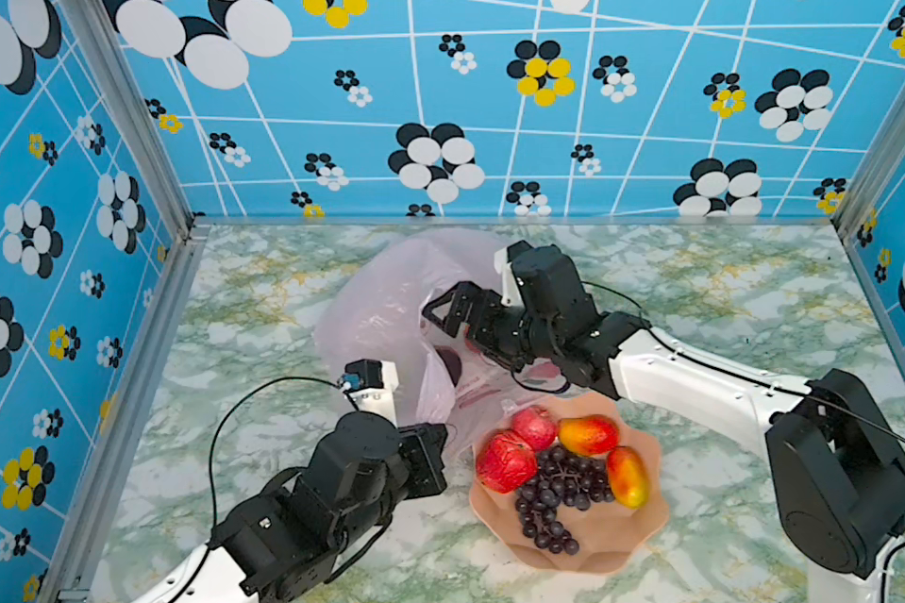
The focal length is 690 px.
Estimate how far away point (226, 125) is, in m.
1.118
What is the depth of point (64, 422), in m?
0.937
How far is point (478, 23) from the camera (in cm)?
98.4
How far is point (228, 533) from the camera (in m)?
0.551
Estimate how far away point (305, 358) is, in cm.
105.4
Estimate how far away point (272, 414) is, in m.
0.995
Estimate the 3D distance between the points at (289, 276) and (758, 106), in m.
0.803
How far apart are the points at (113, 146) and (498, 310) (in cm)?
67.3
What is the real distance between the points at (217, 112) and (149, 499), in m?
0.583
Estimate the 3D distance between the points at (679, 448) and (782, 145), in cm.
53.7
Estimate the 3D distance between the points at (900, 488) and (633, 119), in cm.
72.7
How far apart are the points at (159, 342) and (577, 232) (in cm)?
71.3
